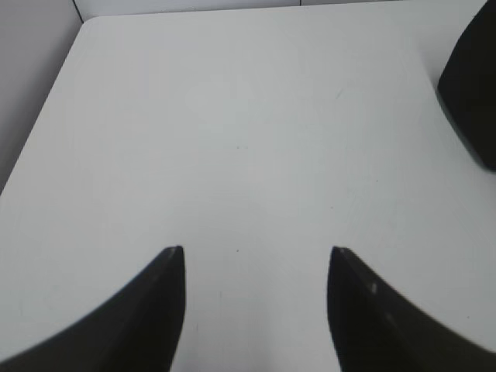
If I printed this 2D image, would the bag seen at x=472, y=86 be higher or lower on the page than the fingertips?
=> In the 2D image, the bag seen at x=472, y=86 appears higher than the fingertips.
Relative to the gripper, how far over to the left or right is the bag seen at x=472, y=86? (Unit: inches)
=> 9.8 inches to the right, roughly.
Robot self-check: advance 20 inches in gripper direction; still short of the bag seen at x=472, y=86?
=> No.
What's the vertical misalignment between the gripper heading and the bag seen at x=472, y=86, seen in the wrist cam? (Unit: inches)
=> Offset is 0.3 inches up.
